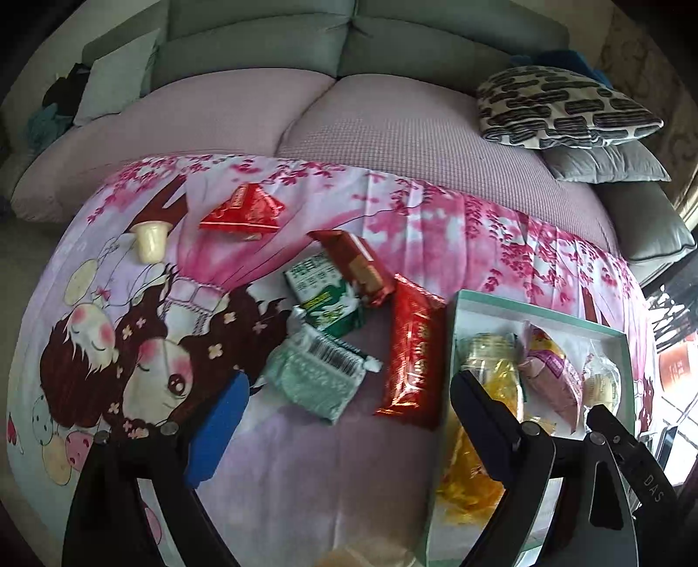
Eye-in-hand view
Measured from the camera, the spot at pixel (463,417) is 9.4 centimetres away.
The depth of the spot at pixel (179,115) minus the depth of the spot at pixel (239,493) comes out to 25.0 centimetres.
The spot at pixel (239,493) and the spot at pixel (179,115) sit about 67.8 centimetres from each other.
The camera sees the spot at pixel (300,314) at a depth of 18.3 centimetres.
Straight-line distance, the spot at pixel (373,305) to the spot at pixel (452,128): 40.4 centimetres.
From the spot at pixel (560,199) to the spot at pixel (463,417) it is 48.4 centimetres.
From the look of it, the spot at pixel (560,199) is 34.9 centimetres from the camera.
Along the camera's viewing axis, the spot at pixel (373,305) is 20.6 centimetres out.
